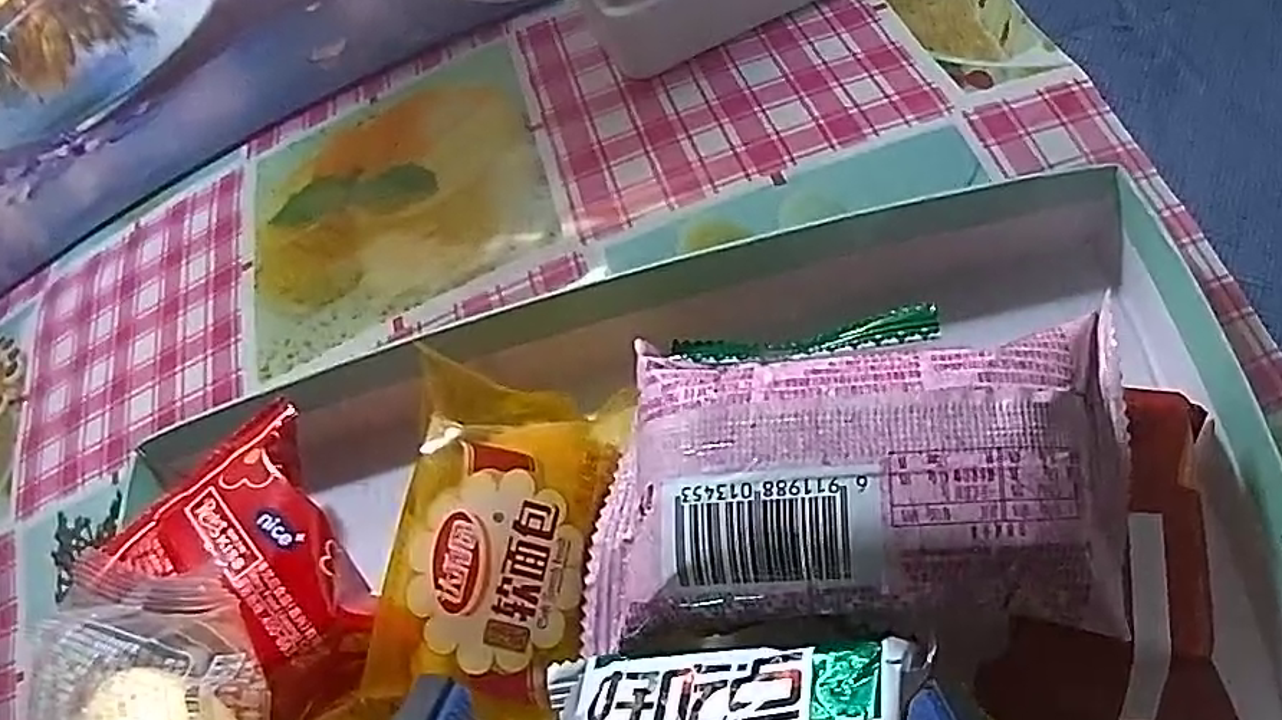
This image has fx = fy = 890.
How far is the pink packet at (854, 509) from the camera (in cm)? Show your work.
True span ~ 4.8 cm
Edges: (849, 353), (858, 620)
Span in the image = sqrt((858 - 849)**2 + (620 - 353)**2) = 267 px
Distance = focal length * true span / span in the image = 890 * 4.8 / 267 = 16.0 cm
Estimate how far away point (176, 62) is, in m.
0.29
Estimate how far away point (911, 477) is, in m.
0.15
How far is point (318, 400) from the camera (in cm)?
23.0
